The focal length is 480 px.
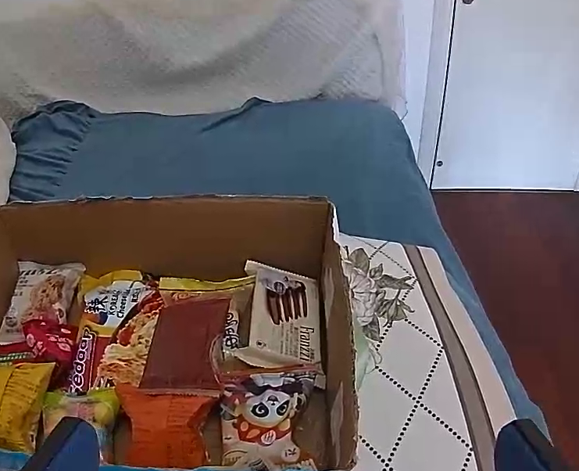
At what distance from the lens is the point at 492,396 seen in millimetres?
358

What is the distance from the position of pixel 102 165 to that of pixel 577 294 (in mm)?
1658

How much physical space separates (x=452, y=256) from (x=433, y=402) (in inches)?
27.47

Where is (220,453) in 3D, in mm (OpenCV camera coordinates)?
(-52, 160, 330)

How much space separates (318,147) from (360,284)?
0.927 m

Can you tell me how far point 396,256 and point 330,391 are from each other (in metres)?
0.228

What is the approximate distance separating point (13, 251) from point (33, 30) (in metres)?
1.382

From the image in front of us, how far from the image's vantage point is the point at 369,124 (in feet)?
4.804

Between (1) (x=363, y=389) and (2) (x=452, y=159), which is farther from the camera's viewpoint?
(2) (x=452, y=159)

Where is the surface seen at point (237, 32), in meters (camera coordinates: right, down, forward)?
(-0.169, -0.669, 1.484)

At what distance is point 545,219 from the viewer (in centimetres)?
185.6

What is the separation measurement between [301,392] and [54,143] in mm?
1431

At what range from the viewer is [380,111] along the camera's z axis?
1547 millimetres

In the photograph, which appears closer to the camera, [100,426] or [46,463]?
[46,463]

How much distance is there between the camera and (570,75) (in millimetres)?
1668

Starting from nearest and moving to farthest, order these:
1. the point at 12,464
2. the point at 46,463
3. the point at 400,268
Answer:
the point at 46,463, the point at 12,464, the point at 400,268

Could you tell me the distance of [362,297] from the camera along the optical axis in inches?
18.74

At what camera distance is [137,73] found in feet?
5.085

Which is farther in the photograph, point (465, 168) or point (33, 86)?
point (465, 168)

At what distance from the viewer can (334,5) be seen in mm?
1436

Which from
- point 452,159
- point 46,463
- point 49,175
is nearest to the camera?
point 46,463

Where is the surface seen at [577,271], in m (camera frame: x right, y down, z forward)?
(1.097, 0.114, 1.608)

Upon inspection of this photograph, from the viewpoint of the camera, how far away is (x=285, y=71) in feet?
5.129
